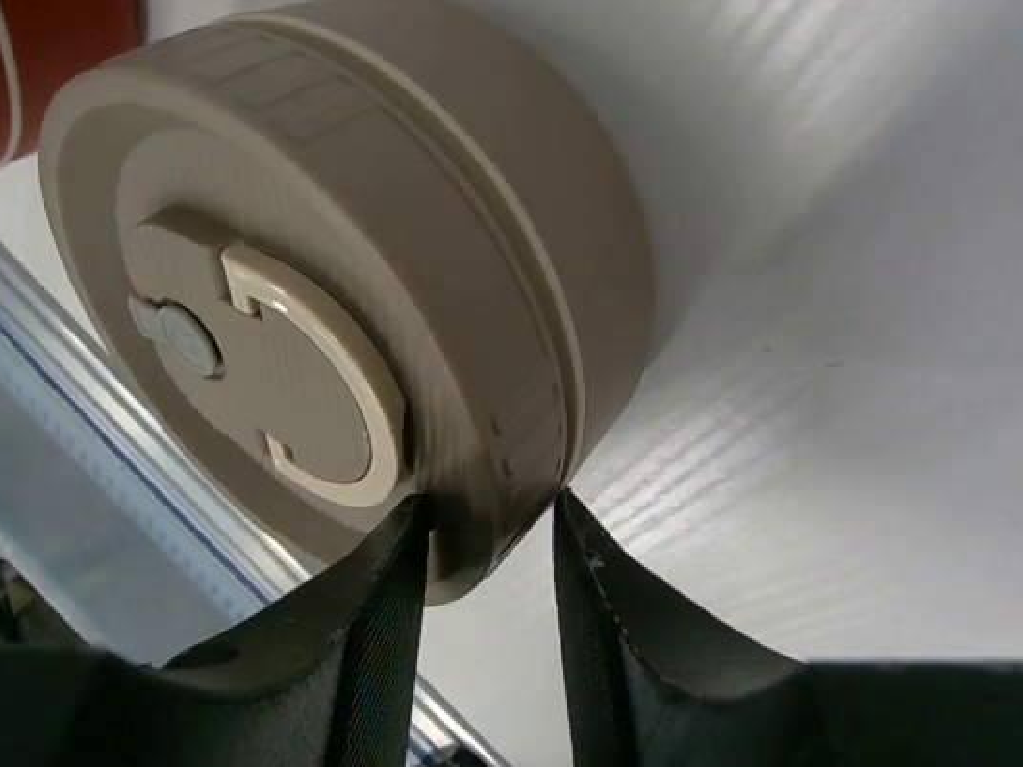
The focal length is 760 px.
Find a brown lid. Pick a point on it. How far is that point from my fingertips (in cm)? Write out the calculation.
Where the fingertips would meet: at (486, 506), depth ≈ 14.9 cm
Brown lid: at (349, 225), depth ≈ 10.5 cm
Ahead = object depth - fingertip depth = 10.5 - 14.9 = -4.4 cm
Right of the fingertips ≈ -1.8 cm
Down from the fingertips ≈ -4.5 cm
Straight-line distance = √(ahead² + right² + down²) = √((-4.4)² + (-1.8)² + (-4.5)²) = 6.5 cm
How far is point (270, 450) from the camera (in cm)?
16.2
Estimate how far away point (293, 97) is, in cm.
10.9
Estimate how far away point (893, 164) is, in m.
0.118
